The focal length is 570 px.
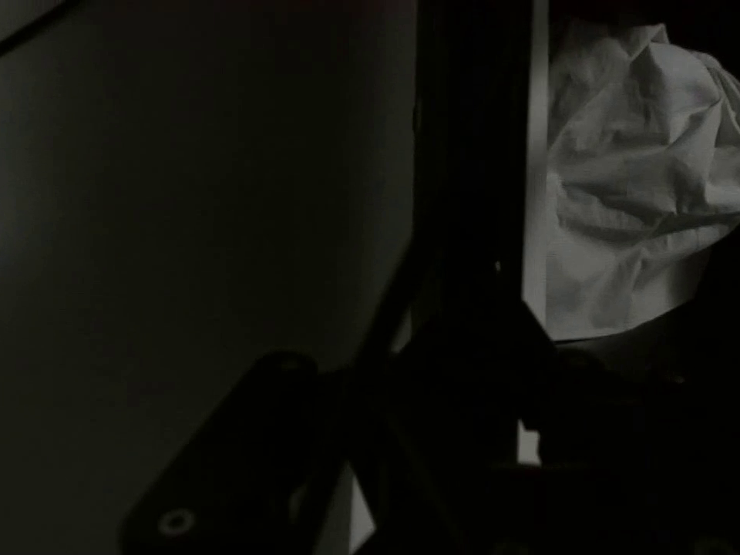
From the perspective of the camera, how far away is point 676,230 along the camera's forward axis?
0.67m

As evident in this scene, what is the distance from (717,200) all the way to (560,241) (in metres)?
0.20

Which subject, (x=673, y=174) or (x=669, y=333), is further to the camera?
(x=669, y=333)

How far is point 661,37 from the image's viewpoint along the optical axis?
0.56 meters

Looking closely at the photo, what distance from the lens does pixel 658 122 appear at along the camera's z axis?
1.906 ft

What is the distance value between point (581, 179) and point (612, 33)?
5.56 inches

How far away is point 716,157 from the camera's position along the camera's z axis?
0.63 meters

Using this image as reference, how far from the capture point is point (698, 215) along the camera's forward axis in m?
0.64

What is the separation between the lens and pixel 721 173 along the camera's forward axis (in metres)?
0.64

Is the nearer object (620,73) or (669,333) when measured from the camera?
(620,73)

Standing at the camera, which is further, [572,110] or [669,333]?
[669,333]

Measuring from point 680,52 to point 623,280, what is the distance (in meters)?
0.25

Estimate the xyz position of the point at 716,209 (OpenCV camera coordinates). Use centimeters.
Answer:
(38.6, -7.6, 63.5)

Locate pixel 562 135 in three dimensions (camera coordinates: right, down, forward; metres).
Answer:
(0.193, -0.143, 0.571)

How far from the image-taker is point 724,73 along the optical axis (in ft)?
1.98

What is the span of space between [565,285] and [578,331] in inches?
2.33

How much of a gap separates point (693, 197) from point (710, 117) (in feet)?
0.28

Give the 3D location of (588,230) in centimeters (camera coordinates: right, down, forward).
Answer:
(23.4, -5.1, 61.0)

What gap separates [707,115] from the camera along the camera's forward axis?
59.7 centimetres

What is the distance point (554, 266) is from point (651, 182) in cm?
13.9

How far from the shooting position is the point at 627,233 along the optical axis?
2.071 ft
